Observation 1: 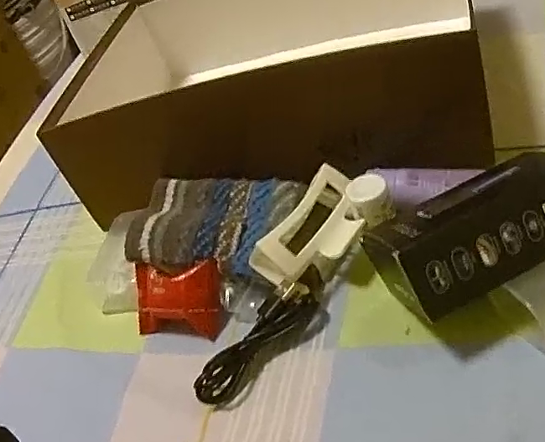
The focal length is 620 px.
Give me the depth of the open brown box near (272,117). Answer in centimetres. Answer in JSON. {"value_cm": 43.6}
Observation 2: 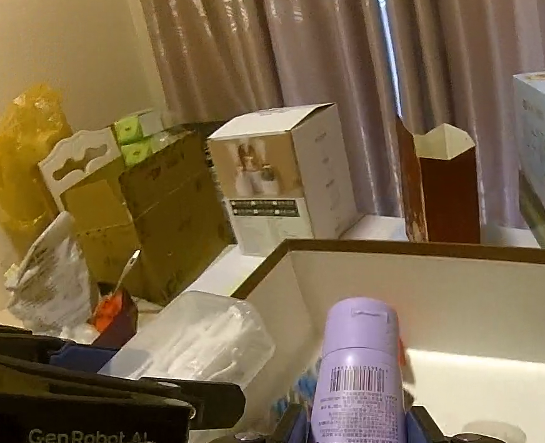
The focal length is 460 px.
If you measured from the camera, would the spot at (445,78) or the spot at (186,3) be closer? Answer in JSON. {"value": "spot at (445,78)"}
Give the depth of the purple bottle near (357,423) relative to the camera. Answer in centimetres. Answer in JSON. {"value_cm": 11.8}
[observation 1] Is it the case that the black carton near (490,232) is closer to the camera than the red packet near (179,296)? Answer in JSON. {"value": true}
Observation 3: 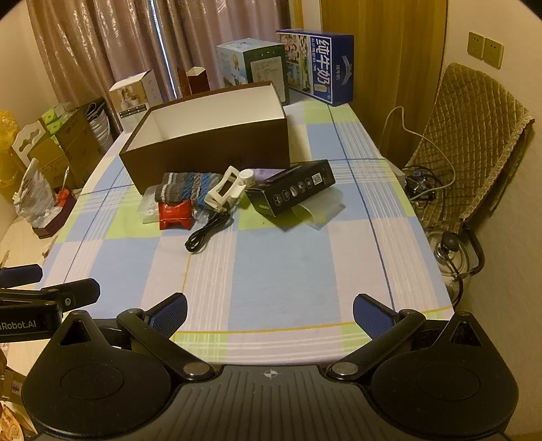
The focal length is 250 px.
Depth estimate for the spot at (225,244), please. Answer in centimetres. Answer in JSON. {"value_cm": 40.3}
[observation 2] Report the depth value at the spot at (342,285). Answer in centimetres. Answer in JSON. {"value_cm": 42.0}
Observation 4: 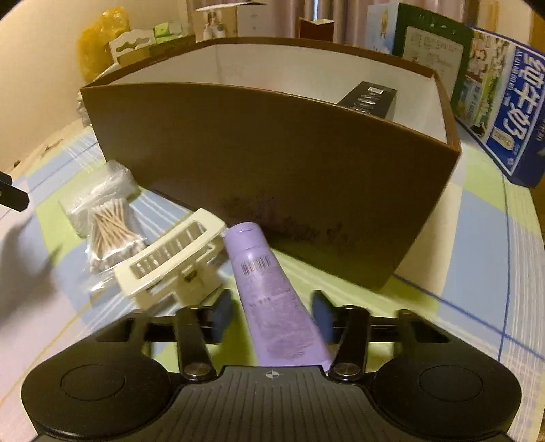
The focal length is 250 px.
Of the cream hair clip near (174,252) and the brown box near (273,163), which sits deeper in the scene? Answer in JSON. {"value": "cream hair clip"}
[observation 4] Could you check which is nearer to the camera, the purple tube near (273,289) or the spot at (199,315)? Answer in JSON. {"value": "spot at (199,315)"}
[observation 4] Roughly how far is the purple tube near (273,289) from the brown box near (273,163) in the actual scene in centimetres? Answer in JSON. {"value_cm": 6.7}
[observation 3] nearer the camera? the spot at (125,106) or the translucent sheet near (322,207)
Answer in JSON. {"value": "translucent sheet near (322,207)"}
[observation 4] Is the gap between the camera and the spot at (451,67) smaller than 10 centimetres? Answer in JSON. {"value": false}
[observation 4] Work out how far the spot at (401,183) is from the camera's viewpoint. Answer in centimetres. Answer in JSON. {"value_cm": 10.3}
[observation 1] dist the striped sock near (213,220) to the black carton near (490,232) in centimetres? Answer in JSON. {"value_cm": 19.6}
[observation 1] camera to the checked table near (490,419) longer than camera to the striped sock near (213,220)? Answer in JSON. {"value": false}
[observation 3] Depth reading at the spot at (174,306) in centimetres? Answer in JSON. {"value_cm": 11.2}
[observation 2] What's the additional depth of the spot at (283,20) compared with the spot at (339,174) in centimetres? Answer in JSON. {"value_cm": 82.9}
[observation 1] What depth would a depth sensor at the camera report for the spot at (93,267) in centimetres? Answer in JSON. {"value_cm": 47.9}
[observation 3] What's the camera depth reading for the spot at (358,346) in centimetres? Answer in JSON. {"value_cm": 27.7}
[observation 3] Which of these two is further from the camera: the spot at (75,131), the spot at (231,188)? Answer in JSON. {"value": "spot at (75,131)"}
